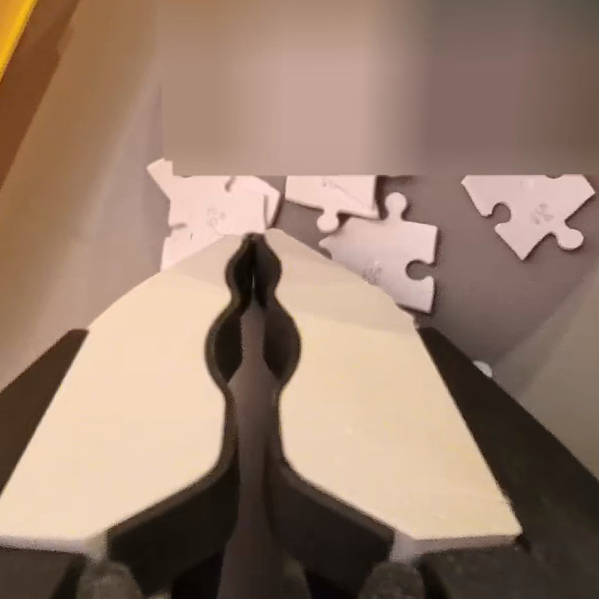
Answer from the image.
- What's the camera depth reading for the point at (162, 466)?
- 2.8 inches
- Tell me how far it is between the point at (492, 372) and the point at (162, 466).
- 4.1 inches
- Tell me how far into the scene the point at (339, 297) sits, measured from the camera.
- 4.0 inches
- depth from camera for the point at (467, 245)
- 6.0 inches
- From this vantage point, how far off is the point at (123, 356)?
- 3.4 inches
